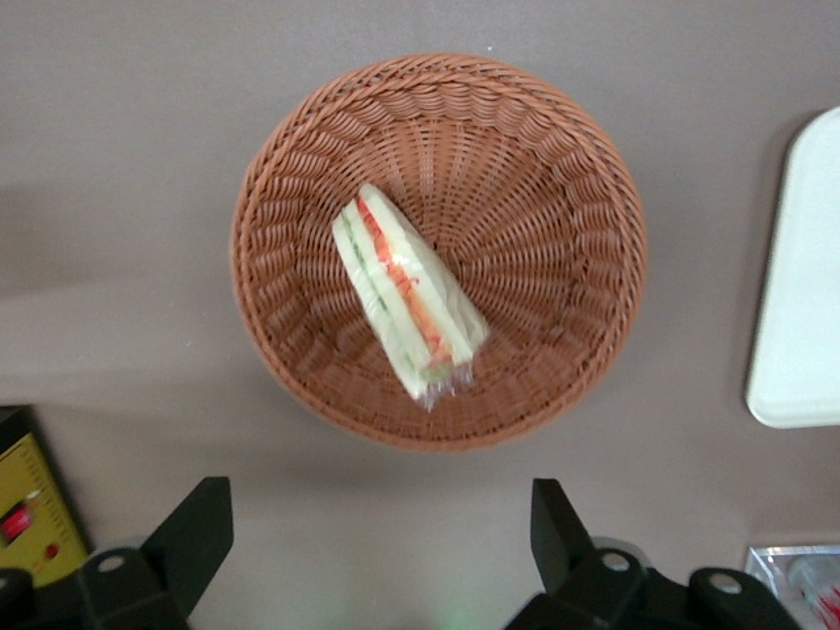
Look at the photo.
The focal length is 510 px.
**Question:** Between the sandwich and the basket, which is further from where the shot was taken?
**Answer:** The basket.

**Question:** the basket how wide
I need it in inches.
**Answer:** 11.2 inches.

